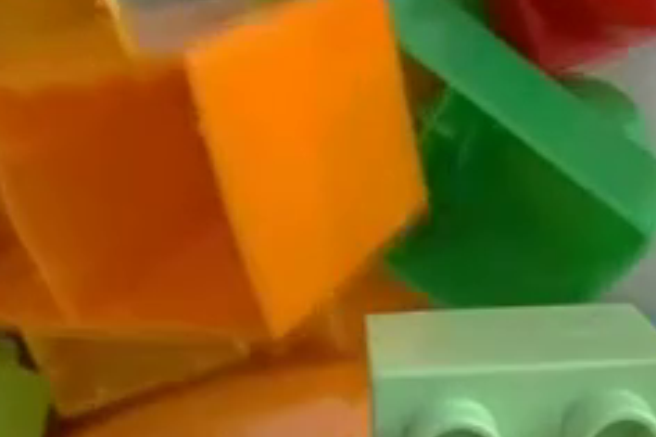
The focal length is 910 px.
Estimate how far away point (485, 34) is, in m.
0.123
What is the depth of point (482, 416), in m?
0.090
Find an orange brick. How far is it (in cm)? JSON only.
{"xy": [157, 193], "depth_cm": 10.1}
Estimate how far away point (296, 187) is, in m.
0.099
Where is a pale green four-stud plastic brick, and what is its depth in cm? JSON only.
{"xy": [526, 399], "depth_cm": 9.1}
